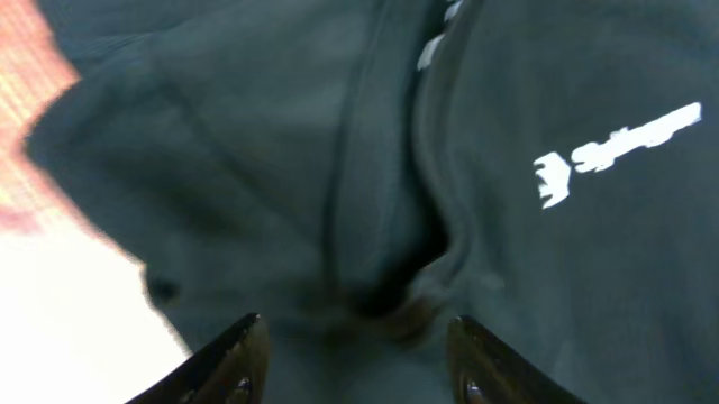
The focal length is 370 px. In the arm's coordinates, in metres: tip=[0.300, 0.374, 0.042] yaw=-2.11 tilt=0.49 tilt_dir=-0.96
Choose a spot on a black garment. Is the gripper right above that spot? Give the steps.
Black garment: at (310, 184)
Going straight down, the gripper lands at: (333, 295)
Offset right in the image ~ -0.008 m
Offset up in the image ~ 0.041 m
Image right, in the arm's axes = (cos(yaw), sin(yaw)) = (cos(-2.11), sin(-2.11)) = (-0.513, -0.858)
Image up, in the arm's axes = (-sin(yaw), cos(yaw)) = (0.858, -0.513)
Move = offset right * image right + offset up * image up = -0.008 * (-0.513, -0.858) + 0.041 * (0.858, -0.513) = (0.039, -0.014) m
Target = tip + move = (0.300, 0.374) + (0.039, -0.014) = (0.339, 0.360) m
Length of the move = sqrt(0.039**2 + (-0.014)**2) = 0.041 m
Lined up (within 0.02 m)? 0.041 >= 0.02, so no
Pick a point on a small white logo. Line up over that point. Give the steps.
Small white logo: at (595, 156)
Going straight down, the gripper lands at: (333, 295)
Offset right in the image ~ 0.120 m
Offset up in the image ~ 0.057 m
Image right, in the arm's axes = (cos(yaw), sin(yaw)) = (cos(-2.11), sin(-2.11)) = (-0.513, -0.858)
Image up, in the arm's axes = (-sin(yaw), cos(yaw)) = (0.858, -0.513)
Move = offset right * image right + offset up * image up = 0.120 * (-0.513, -0.858) + 0.057 * (0.858, -0.513) = (-0.013, -0.132) m
Target = tip + move = (0.300, 0.374) + (-0.013, -0.132) = (0.287, 0.242) m
Length of the move = sqrt((-0.013)**2 + (-0.132)**2) = 0.133 m
Already lined up (within 0.02 m)? 0.133 >= 0.02, so no
